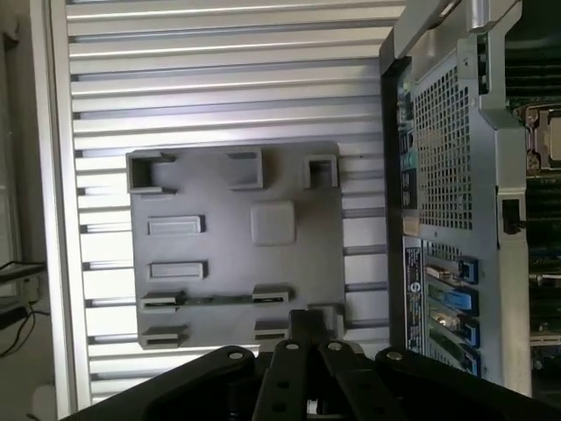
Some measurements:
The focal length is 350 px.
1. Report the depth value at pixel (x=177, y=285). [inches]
Roughly 14.0 inches
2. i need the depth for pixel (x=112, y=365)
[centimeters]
Roughly 36.6 centimeters
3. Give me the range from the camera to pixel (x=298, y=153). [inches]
Roughly 14.0 inches
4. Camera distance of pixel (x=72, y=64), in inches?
Roughly 14.3 inches
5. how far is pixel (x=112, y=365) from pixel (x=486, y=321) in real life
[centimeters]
Roughly 35.6 centimeters
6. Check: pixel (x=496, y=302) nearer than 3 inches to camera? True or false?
False
